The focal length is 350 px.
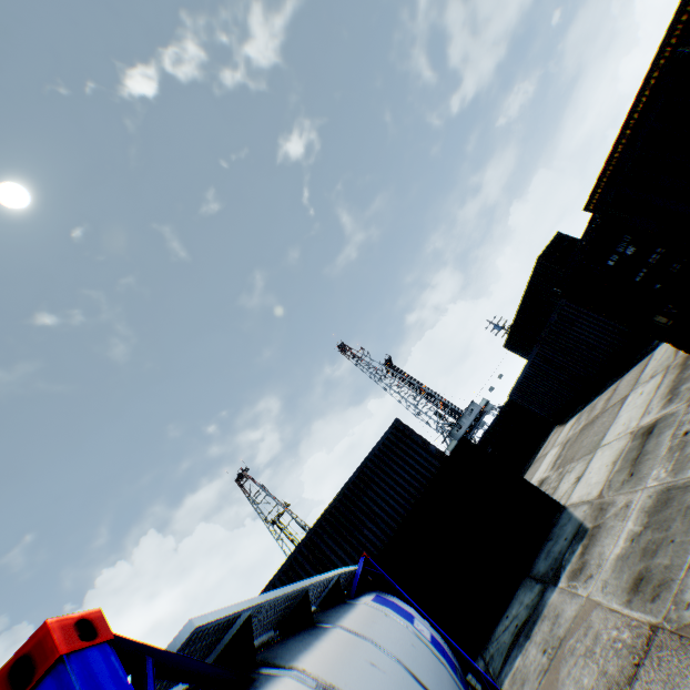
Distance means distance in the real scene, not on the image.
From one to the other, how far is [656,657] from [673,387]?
5844 millimetres

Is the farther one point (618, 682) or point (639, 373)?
point (639, 373)

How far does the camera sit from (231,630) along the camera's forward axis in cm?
265

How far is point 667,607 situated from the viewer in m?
3.69

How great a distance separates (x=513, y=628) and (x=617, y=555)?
342 centimetres

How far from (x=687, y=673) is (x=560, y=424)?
18418 mm

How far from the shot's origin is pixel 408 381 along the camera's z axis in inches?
2587

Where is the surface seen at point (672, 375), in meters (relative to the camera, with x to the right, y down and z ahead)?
(7.29, 0.69, 7.80)

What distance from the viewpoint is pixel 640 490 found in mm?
5835

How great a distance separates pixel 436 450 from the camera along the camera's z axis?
1486 cm

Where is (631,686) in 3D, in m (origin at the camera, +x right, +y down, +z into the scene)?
(2.82, 3.36, 3.48)

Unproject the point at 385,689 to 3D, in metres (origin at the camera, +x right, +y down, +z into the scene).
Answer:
(0.32, 2.71, 2.81)

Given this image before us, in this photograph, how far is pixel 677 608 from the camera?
3.55 m

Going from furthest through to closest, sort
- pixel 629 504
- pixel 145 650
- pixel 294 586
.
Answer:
1. pixel 629 504
2. pixel 294 586
3. pixel 145 650

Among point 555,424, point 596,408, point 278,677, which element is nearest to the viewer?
point 278,677

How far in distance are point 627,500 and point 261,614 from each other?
6317mm

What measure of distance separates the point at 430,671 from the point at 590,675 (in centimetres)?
195

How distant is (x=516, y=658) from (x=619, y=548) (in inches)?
113

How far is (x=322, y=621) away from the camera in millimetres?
3922

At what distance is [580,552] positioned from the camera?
6.51m

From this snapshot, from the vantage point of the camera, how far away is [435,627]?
621 cm

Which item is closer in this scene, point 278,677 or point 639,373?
point 278,677

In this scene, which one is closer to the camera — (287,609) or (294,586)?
(294,586)
